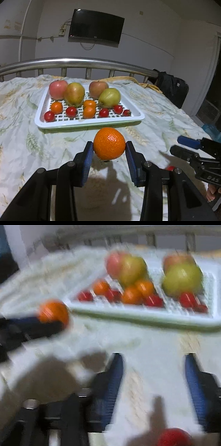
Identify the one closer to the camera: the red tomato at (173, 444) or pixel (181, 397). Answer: red tomato at (173, 444)
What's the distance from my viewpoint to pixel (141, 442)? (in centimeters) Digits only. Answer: 16.4
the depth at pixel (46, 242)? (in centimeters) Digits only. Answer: 78.3
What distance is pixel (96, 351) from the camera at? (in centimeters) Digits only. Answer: 28.1
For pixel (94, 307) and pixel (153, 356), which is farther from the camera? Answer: pixel (94, 307)
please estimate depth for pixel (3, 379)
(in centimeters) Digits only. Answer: 27.5
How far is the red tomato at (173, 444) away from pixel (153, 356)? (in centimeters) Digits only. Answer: 13.5
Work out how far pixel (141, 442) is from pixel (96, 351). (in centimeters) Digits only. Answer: 15.3
